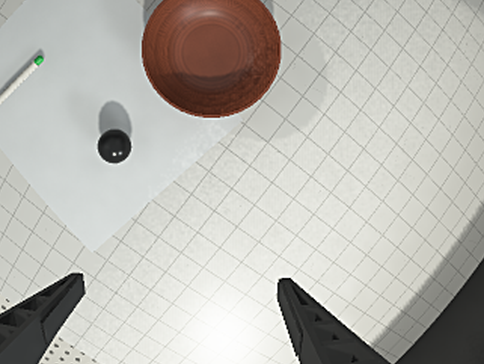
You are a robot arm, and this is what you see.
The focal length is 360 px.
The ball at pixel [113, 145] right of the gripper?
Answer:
no
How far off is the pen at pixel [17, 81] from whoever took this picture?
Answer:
15.5 inches
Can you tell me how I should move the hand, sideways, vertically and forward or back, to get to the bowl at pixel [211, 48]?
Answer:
right: 0.4 inches, then up: 5.9 inches, then forward: 10.9 inches
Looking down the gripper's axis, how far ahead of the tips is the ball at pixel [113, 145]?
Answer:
9.6 inches
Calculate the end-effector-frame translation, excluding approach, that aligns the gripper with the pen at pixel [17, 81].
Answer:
left: 9.1 inches, then up: 4.7 inches
